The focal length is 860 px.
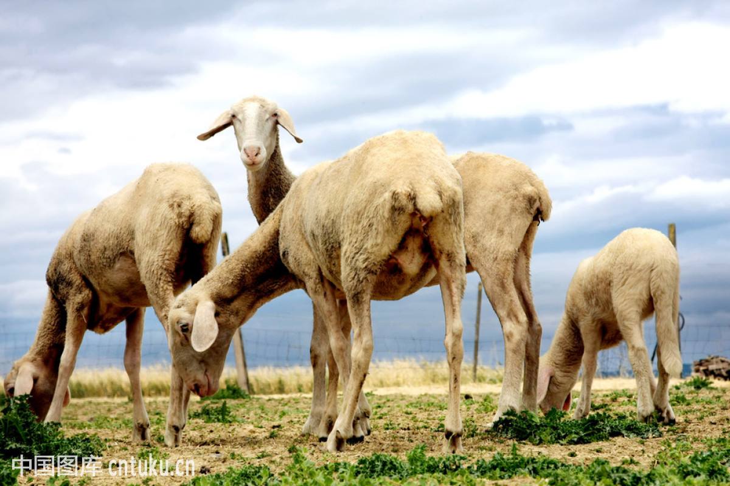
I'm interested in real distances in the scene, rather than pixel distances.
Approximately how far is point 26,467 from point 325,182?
11.8ft

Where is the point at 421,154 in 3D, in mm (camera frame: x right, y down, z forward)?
(473, -736, 7148)

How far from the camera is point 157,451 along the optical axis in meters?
8.02

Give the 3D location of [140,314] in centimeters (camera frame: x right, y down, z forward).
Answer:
(-282, 90, 1077)

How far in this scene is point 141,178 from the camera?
9.66m

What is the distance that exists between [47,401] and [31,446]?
2.96m

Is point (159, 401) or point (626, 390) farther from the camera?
point (159, 401)

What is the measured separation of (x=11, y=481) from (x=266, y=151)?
447 centimetres

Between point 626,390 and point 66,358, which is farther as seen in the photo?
point 626,390

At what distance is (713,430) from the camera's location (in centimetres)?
859

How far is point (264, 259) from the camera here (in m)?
8.52

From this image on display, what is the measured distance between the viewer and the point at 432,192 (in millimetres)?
6691

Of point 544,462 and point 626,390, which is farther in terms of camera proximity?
point 626,390

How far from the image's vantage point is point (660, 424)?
9.09 metres

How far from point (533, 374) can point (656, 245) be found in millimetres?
1999

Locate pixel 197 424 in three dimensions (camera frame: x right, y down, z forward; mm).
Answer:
(-2124, 2309, 10891)

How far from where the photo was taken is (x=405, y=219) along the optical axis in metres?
6.68

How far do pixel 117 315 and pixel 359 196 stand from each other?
484 centimetres

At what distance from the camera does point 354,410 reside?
277 inches

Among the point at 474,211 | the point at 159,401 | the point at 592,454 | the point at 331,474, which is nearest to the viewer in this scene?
the point at 331,474

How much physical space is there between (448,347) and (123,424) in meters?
6.38

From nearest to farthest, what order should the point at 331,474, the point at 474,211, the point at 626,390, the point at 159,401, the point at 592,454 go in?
the point at 331,474
the point at 592,454
the point at 474,211
the point at 626,390
the point at 159,401

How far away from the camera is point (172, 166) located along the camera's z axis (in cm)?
953
